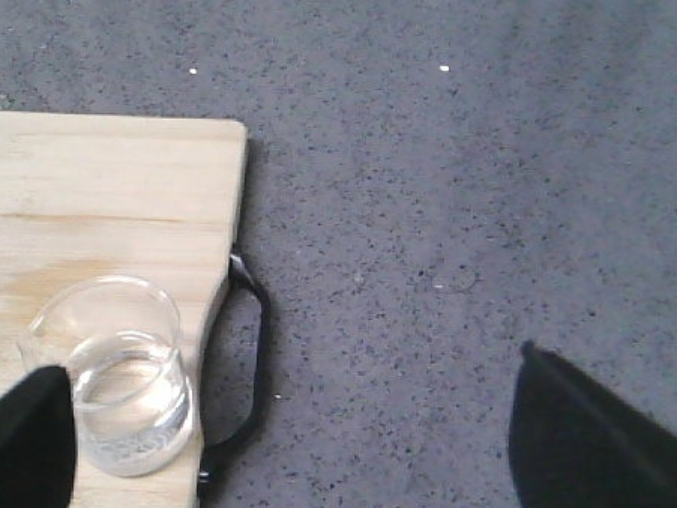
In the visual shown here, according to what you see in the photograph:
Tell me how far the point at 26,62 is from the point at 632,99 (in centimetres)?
36.2

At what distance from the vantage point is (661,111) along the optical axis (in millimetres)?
430

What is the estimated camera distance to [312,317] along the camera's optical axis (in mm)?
334

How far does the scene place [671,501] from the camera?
3.08 inches

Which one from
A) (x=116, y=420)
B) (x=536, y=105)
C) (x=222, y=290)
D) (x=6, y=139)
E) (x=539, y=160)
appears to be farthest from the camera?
(x=536, y=105)

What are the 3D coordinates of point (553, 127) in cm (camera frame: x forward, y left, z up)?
(41.9, -12.1, 7.2)

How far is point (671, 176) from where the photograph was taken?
398 mm

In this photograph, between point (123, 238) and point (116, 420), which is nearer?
point (116, 420)

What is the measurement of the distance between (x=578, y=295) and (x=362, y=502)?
14.1cm

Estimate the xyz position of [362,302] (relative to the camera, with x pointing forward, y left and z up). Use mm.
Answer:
(340, -11, -22)

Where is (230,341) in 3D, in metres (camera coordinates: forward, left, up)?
(0.323, 0.048, -0.038)

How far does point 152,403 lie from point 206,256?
0.091 m

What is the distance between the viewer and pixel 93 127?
0.379m

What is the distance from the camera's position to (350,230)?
1.202ft

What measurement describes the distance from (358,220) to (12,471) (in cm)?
28.8

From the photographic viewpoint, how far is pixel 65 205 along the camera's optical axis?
345mm

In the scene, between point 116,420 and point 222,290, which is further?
point 222,290

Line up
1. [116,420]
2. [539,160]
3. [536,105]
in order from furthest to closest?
[536,105] → [539,160] → [116,420]

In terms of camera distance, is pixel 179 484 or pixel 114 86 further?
pixel 114 86

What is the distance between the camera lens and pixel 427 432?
11.94 inches

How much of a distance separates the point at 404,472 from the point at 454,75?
0.249 metres

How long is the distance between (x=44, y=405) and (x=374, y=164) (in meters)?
0.309

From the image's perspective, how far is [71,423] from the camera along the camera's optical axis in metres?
0.110
